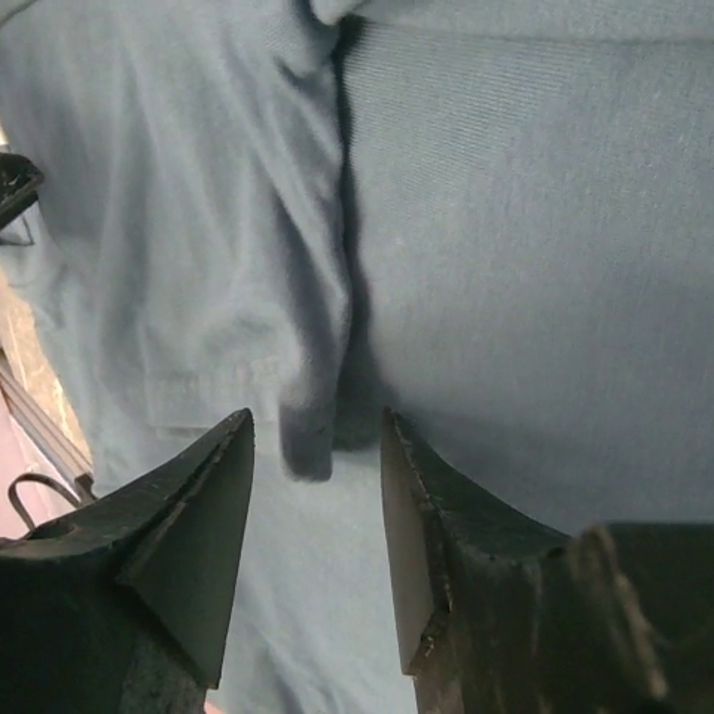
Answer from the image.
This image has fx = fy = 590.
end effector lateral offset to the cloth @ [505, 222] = 3.6 centimetres right
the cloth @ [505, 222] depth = 10.5 centimetres
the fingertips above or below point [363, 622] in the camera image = above
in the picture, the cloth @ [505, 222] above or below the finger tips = above
